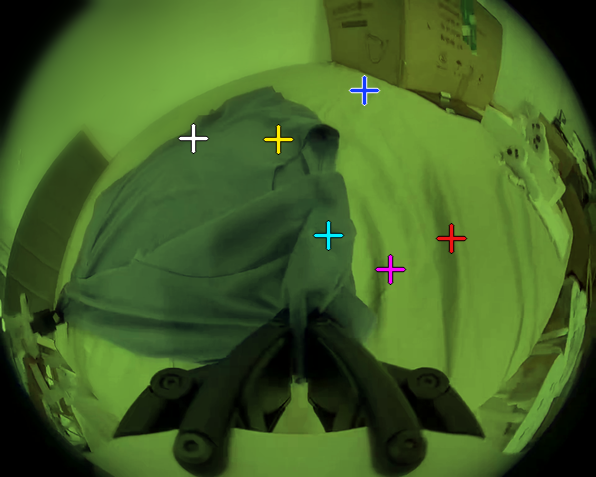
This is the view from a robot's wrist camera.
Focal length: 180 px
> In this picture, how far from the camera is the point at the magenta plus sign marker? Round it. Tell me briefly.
0.12 metres, roughly.
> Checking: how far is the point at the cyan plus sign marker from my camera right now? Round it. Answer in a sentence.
It's roughly 0.13 metres from the lens.
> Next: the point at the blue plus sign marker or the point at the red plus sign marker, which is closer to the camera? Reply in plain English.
The point at the red plus sign marker, it seems.
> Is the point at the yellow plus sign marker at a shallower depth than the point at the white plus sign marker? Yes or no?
Yes
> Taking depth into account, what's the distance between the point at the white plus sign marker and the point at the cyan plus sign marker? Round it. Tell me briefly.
~0.33 metres
